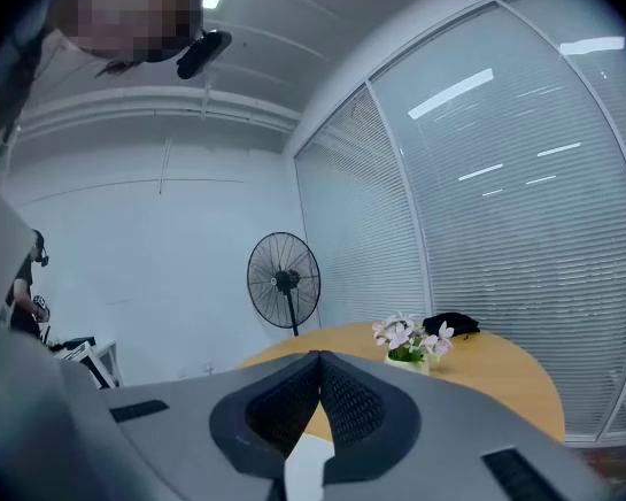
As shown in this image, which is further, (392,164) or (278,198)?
(278,198)

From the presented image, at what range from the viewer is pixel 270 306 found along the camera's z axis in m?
1.318

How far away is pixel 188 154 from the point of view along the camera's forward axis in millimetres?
1451

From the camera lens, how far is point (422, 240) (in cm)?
79.2

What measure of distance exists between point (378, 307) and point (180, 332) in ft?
5.152

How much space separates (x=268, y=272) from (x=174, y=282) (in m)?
0.822

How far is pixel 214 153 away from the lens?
158.1 cm

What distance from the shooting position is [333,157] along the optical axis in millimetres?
1298

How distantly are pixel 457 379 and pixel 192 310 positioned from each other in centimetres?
169.6

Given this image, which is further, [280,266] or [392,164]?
[280,266]

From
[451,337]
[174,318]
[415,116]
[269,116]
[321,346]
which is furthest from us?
[269,116]

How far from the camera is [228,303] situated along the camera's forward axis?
4.583ft

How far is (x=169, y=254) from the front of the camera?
1.248 metres

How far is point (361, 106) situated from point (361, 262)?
3.671ft

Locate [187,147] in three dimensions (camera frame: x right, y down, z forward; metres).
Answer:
(-1.285, -1.076, 1.454)

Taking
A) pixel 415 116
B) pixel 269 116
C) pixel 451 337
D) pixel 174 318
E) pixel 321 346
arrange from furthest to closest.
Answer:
pixel 269 116, pixel 174 318, pixel 415 116, pixel 321 346, pixel 451 337

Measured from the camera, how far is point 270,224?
1712mm

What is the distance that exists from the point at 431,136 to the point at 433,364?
1006 mm

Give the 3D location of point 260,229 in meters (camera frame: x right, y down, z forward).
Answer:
(-0.513, -0.210, 1.657)

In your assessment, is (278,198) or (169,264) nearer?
(169,264)

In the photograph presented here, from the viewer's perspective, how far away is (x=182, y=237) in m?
1.320

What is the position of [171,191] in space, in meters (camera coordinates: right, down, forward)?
(-1.296, -0.565, 1.330)

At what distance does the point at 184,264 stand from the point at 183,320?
1.522ft
